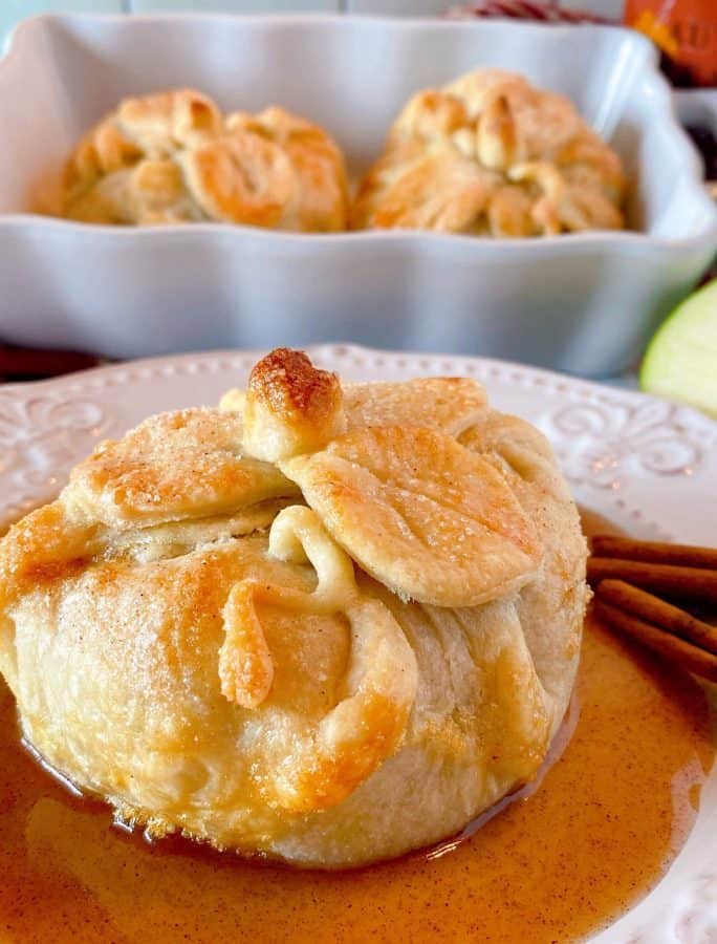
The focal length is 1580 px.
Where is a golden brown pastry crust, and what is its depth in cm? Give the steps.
Position in the image: (205, 167)
Edge pixels: (69, 161), (344, 175)
Span in the image = sqrt((344 - 69)^2 + (175 - 161)^2) = 275 px
Actual span ≈ 9.2 cm
Depth = focal length * actual span / span in the image = 1580 * 9.2 / 275 = 52.9 cm
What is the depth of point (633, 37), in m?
0.613
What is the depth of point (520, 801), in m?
0.358
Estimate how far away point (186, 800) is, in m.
0.340
